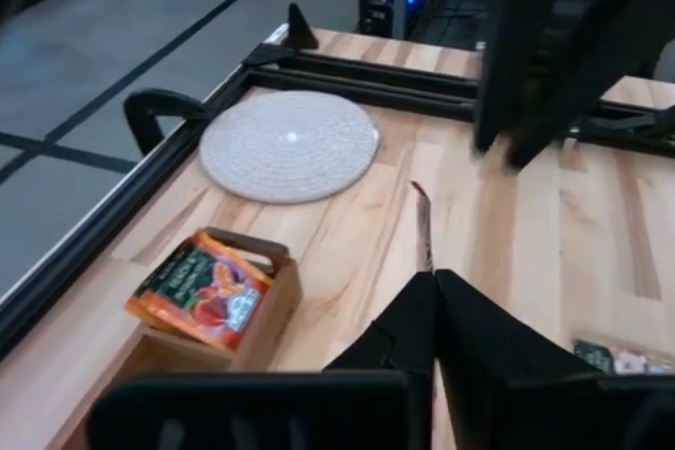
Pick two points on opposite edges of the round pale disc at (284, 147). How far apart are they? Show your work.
True span: about 19.6 cm
Endpoints: (198, 147), (377, 147)
Span in the image = 377 - 198 = 179 px
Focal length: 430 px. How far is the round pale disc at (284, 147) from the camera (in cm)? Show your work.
Distance = focal length * true span / span in the image = 430 * 19.6 / 179 = 47.1 cm
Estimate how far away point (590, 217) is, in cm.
43.0
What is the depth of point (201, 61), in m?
2.31
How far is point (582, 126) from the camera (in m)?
0.50
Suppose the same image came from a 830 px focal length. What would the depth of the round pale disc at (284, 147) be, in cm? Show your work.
Distance = focal length * true span / span in the image = 830 * 19.6 / 179 = 90.9 cm
